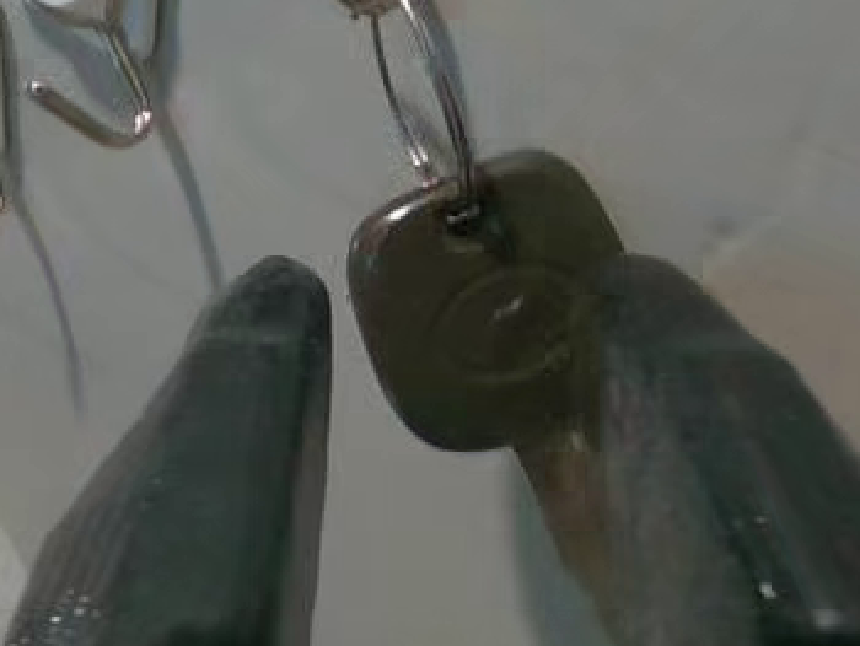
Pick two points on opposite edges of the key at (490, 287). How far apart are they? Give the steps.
Physical size: about 3.2 cm
Edges: (448, 183), (547, 429)
Size in the image = sqrt((547 - 448)^2 + (429 - 183)^2) = 265 px
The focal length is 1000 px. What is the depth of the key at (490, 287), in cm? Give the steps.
Depth = focal length * physical size / size in the image = 1000 * 3.2 / 265 = 12.1 cm
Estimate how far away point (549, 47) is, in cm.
11.2
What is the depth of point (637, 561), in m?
0.082
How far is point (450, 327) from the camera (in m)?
0.116
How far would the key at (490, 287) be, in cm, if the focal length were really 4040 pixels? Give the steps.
Depth = focal length * physical size / size in the image = 4040 * 3.2 / 265 = 48.8 cm
